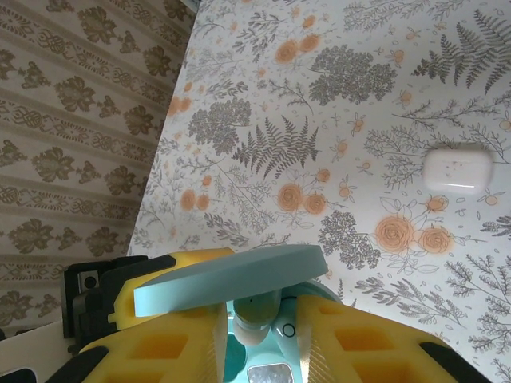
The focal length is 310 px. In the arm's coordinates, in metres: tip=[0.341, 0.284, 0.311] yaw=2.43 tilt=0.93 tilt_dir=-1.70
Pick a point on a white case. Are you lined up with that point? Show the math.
White case: at (455, 170)
Where the gripper would land, going straight down: (269, 309)
Gap right in the picture ≈ 0.045 m
Gap up in the picture ≈ 0.114 m
Picture right, in the arm's axes = (cos(yaw), sin(yaw)) = (cos(2.43), sin(2.43)) = (-0.757, 0.653)
Picture up, in the arm's axes = (-sin(yaw), cos(yaw)) = (-0.653, -0.757)
Move = gap right * picture right + gap up * picture up = 0.045 * (-0.757, 0.653) + 0.114 * (-0.653, -0.757) = (-0.109, -0.057) m
New position = tip + move = (0.341, 0.284) + (-0.109, -0.057) = (0.232, 0.227) m
Length of the move = sqrt((-0.109)^2 + (-0.057)^2) = 0.123 m
Lined up (within 0.02 m)? 0.123 >= 0.02, so no
